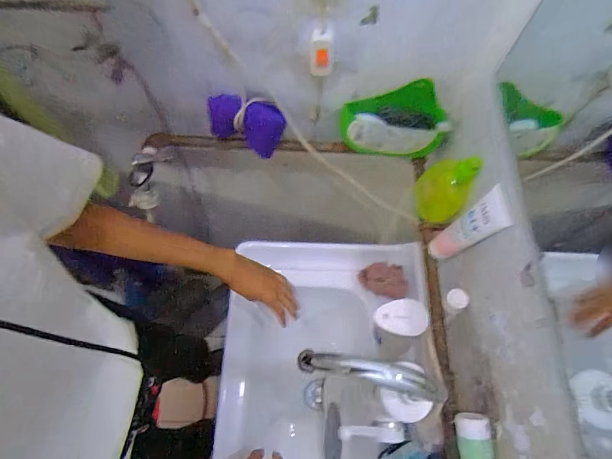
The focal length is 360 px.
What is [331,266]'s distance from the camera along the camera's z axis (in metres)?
0.786

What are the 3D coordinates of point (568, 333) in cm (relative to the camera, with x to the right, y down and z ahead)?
(51.3, 20.3, 70.3)

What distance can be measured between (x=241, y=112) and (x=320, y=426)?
672 millimetres

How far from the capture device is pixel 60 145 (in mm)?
367

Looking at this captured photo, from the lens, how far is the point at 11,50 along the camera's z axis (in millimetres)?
558

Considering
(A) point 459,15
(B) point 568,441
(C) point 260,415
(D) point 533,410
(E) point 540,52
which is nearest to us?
(B) point 568,441

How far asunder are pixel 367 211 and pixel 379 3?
24.73 inches

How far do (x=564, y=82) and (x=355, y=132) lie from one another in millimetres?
355

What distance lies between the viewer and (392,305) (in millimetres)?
585

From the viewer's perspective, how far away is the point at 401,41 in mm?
545

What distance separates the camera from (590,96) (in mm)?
619

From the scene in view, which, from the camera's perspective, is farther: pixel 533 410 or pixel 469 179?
pixel 469 179

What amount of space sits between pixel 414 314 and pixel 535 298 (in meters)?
0.197

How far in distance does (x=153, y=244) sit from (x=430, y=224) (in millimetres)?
459

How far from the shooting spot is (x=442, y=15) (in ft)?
1.644

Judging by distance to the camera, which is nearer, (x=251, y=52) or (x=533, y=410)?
(x=533, y=410)

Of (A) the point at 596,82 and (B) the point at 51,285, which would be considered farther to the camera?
(A) the point at 596,82

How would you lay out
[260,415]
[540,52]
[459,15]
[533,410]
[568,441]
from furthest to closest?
1. [260,415]
2. [540,52]
3. [459,15]
4. [533,410]
5. [568,441]

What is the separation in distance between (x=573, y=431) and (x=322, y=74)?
560 millimetres

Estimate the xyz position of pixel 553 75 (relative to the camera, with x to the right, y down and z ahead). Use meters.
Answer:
(0.407, -0.254, 0.591)

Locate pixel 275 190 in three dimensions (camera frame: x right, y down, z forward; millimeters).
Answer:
(-82, -104, 948)

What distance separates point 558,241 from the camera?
1068mm

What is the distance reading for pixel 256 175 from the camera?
89.5 centimetres
